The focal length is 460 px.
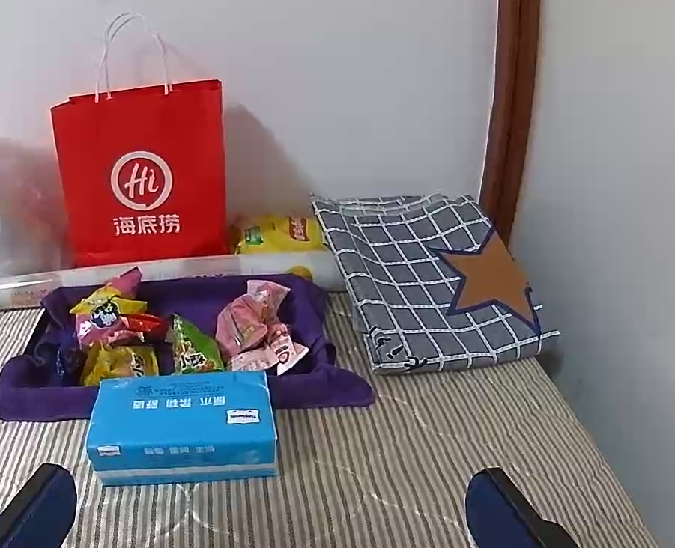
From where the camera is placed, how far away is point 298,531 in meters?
0.321

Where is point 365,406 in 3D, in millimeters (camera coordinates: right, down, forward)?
(30, 134, 457)

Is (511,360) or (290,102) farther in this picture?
(290,102)

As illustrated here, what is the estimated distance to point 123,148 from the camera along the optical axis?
540 millimetres

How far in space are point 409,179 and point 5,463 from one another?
2.358 feet

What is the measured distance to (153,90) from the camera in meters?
0.562

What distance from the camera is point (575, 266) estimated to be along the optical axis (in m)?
0.640

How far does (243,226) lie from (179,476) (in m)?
0.428

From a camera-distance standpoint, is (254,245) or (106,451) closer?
(106,451)

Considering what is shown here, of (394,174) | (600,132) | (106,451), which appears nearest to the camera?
(106,451)

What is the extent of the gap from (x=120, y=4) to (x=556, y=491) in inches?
32.15

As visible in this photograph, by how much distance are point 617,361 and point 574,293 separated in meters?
0.132

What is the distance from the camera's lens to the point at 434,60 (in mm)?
695

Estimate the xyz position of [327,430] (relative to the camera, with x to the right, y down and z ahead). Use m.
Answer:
(-0.008, 0.149, 0.424)

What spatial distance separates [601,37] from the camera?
510mm

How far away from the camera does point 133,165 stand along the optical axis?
1.816 feet

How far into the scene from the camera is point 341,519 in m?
0.335

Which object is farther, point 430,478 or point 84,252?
point 84,252

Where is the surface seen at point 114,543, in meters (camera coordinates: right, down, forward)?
(-0.170, 0.208, 0.284)

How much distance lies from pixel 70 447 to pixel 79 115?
0.406 metres

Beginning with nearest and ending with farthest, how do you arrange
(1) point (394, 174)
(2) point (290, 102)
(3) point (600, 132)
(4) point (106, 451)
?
(4) point (106, 451), (3) point (600, 132), (2) point (290, 102), (1) point (394, 174)

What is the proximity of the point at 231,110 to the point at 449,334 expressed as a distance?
45.2 cm

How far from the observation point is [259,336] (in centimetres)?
46.2
